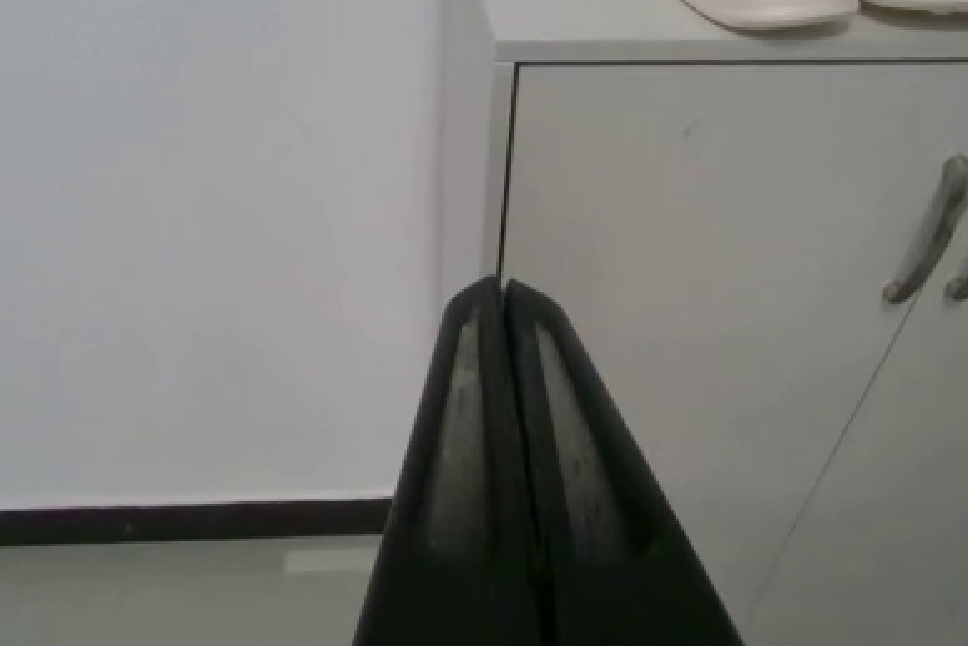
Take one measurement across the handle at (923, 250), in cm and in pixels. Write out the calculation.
Physical size ≈ 9.1 cm
Opposite edges: (899, 302), (967, 160)
Apparent size = sqrt((967 - 899)^2 + (302 - 160)^2) = 157 px
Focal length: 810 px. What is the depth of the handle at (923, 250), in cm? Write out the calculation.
Distance from the camera = focal length * physical size / apparent size = 810 * 9.1 / 157 = 46.9 cm
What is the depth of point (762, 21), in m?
0.372
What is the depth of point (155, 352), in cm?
87.1
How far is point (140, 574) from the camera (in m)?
1.039
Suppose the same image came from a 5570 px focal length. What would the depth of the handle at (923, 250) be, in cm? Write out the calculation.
Distance from the camera = focal length * physical size / apparent size = 5570 * 9.1 / 157 = 322.8 cm
